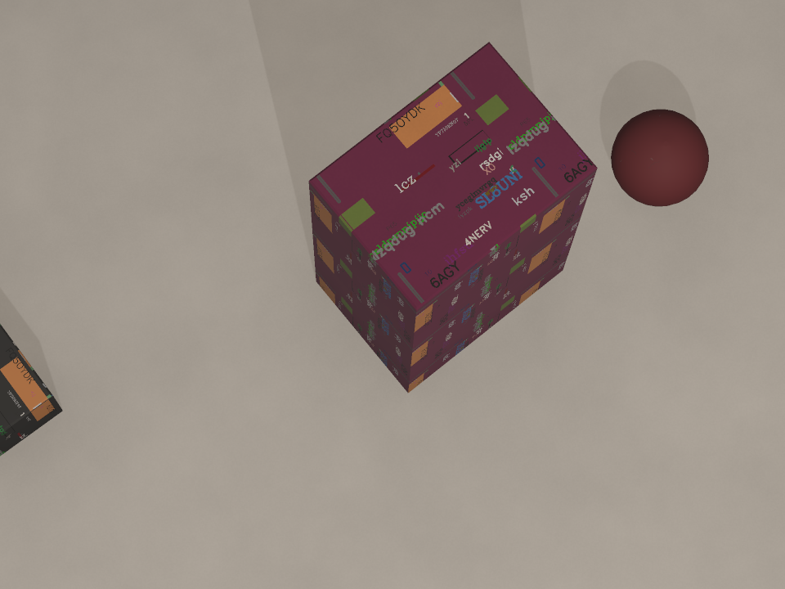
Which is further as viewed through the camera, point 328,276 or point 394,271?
point 328,276

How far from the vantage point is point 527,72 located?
3.584 feet

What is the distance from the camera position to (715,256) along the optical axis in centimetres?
107.4

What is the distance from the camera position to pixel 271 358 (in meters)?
1.060

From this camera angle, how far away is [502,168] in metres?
0.913

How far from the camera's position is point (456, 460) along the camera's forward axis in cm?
105.1

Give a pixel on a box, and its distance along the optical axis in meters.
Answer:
(448, 216), 0.908 meters

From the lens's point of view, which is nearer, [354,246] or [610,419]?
[354,246]

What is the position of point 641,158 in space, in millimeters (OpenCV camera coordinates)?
(108, -59, 1043)

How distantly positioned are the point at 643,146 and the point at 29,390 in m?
0.283

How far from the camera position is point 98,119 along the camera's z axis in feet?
3.558

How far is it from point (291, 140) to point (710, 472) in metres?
0.238

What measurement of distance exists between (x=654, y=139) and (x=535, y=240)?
0.376 ft

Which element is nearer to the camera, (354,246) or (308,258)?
(354,246)

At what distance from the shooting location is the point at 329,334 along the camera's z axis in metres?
1.063

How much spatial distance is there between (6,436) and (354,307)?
15.8cm

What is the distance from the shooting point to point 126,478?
104.7 centimetres

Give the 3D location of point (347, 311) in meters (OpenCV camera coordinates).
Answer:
(-0.019, 0.007, 1.046)
